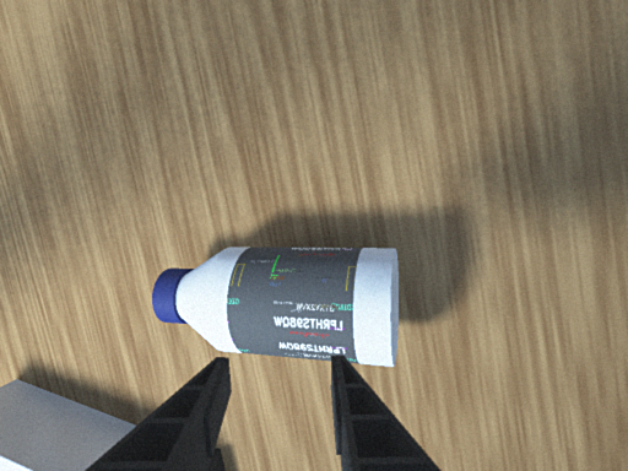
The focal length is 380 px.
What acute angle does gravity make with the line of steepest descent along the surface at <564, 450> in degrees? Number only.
90
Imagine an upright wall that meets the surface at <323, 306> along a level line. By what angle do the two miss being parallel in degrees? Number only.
74
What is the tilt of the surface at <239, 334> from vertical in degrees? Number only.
71
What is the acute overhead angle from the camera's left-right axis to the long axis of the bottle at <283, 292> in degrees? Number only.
2
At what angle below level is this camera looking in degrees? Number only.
72
